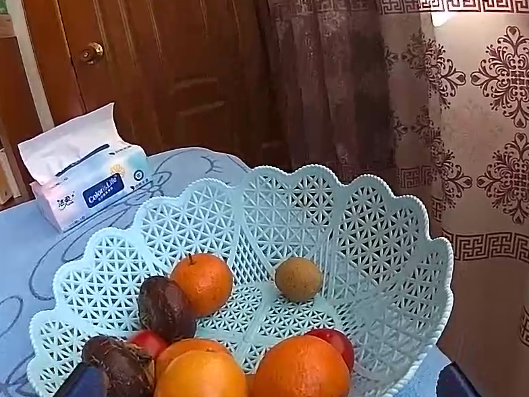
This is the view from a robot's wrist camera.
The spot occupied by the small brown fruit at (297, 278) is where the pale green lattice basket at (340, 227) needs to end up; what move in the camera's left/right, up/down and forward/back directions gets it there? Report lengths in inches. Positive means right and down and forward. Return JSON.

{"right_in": -1.1, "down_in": 1.2, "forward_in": -0.9}

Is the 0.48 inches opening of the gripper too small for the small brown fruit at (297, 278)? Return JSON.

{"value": true}

